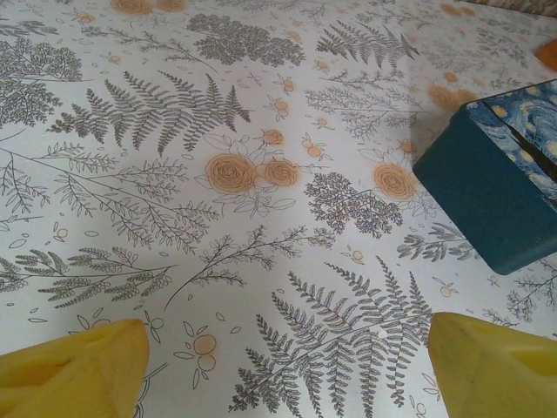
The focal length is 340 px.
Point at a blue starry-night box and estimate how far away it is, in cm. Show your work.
Pixel: (488, 170)
Opposite edges: (485, 98), (485, 260)
Span in pixels = 260 - 98 = 162 px
True span ≈ 13.3 cm
Distance = focal length · true span / span in pixels = 340 · 13.3 / 162 = 27.9 cm
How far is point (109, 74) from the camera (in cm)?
29.5
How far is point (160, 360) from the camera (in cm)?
18.7
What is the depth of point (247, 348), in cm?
20.2
